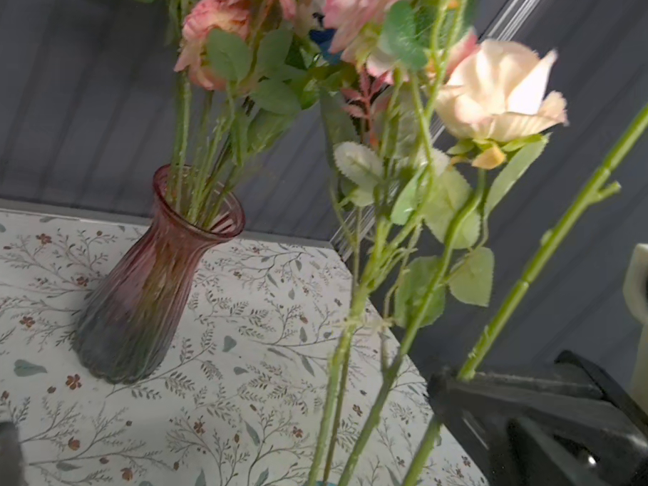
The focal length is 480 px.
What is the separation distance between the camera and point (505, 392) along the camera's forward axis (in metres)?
0.232

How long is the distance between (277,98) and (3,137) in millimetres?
414

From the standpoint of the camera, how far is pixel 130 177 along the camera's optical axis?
68.9cm

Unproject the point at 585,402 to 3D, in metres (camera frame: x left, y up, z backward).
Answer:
(-0.109, -0.061, -0.235)

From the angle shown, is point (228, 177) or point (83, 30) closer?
point (228, 177)

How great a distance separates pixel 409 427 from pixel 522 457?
718 millimetres

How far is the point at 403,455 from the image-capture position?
28.51 inches

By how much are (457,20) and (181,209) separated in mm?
294

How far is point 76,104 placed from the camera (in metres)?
0.562

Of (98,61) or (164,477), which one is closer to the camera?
(164,477)

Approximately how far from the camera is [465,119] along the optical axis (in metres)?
0.268

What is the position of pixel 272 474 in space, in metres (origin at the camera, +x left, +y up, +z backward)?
(0.062, -0.233, -0.564)

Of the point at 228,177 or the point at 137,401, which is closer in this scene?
the point at 228,177

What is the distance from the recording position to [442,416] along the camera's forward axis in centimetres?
23.8

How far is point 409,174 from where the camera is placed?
9.67 inches

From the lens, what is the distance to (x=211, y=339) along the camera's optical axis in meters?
0.643

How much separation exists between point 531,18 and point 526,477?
0.932 meters

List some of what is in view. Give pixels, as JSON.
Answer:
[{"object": "dark ribbed glass vase", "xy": [159, 286]}]
